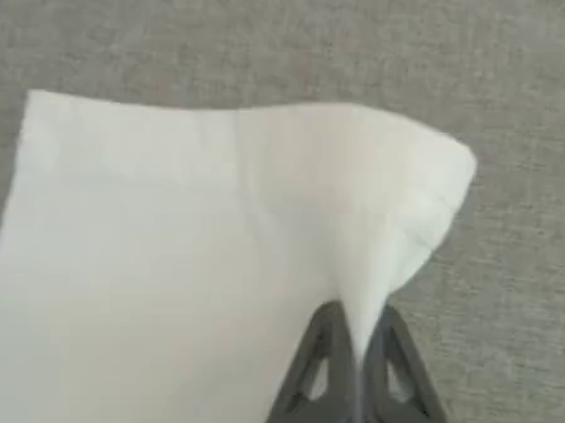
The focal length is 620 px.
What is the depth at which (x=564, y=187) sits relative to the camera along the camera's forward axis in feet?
0.435

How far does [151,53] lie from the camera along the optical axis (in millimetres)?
144

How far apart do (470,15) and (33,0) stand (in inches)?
3.97

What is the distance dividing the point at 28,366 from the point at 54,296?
0.015 metres

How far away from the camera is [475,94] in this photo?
0.454 feet

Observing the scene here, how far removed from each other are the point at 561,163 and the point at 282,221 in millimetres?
63

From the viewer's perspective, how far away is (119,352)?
0.127 metres

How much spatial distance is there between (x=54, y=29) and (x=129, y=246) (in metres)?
0.054

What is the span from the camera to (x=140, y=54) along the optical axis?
0.145 meters

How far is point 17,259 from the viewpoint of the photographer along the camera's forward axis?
0.447ft

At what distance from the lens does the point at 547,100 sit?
13.8cm

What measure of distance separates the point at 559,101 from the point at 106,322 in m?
0.110

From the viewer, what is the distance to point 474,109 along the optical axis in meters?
0.137

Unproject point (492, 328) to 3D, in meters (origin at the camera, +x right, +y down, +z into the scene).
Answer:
(0.044, 0.025, 0.126)

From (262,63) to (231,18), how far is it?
0.013m

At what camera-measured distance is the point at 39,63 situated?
0.147 meters

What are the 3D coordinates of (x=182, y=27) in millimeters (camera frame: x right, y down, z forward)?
(-22, -41, 145)

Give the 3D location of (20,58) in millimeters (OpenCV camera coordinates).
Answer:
(-59, -34, 148)
